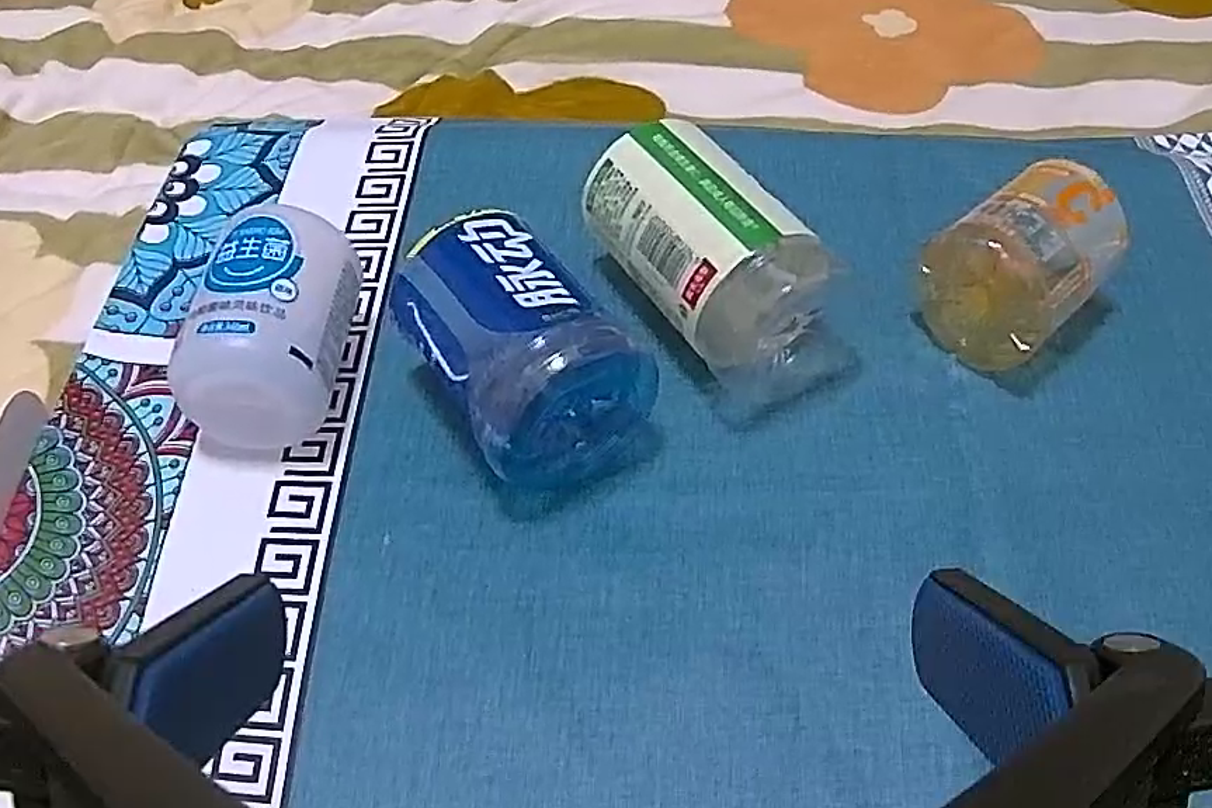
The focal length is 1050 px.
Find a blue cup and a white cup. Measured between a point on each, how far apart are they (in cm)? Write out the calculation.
Blue cup: pixel (518, 342), depth: about 33.4 cm
White cup: pixel (264, 330), depth: about 34.4 cm
Offset across the image: about 8.8 cm
Depth offset = 34.4 - 33.4 = 1.0 cm
Straight-line distance = sqrt(offset across the image^2 + depth offset^2) = sqrt(8.8^2 + 1.0^2) = 8.9 cm
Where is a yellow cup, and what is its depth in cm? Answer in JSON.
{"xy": [1024, 266], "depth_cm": 36.0}
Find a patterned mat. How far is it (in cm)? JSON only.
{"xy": [100, 498], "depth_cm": 36.4}
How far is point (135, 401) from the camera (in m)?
0.40
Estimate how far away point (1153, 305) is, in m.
0.42
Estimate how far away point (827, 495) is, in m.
0.36
